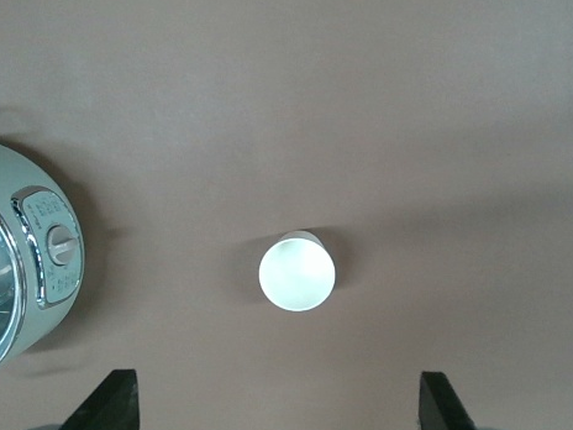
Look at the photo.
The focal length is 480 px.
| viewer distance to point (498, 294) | 56.3 centimetres |
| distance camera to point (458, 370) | 58.3 centimetres |
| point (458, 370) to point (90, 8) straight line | 60.0 centimetres |
